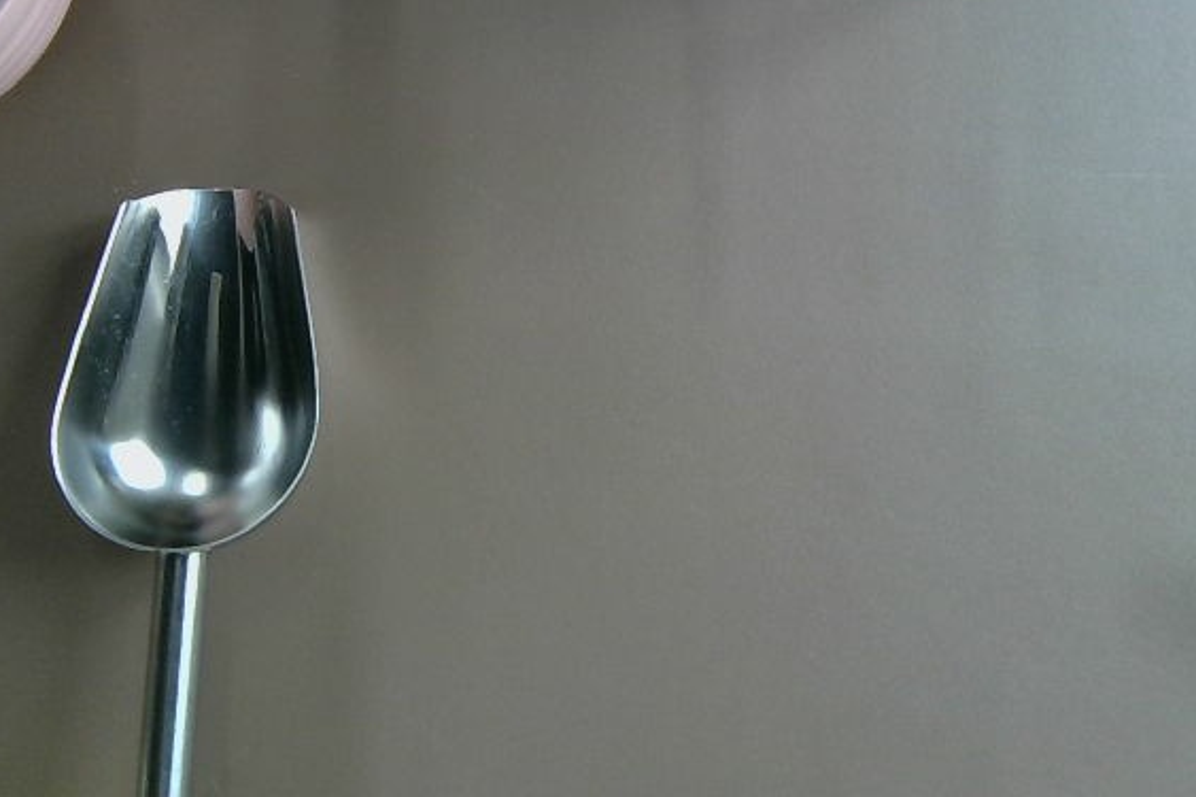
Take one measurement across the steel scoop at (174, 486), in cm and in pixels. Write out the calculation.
Real span ~ 8.4 cm
Edges: (50, 447), (269, 516)
Apparent span = sqrt((269 - 50)**2 + (516 - 447)**2) = 230 px
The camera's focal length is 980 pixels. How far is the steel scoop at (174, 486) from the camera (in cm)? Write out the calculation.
Depth = focal length * real span / apparent span = 980 * 8.4 / 230 = 35.8 cm
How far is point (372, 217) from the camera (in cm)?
41.9
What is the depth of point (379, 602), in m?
0.402
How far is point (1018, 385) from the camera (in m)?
0.425
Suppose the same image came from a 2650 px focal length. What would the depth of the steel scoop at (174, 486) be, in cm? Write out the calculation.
Depth = focal length * real span / apparent span = 2650 * 8.4 / 230 = 96.8 cm
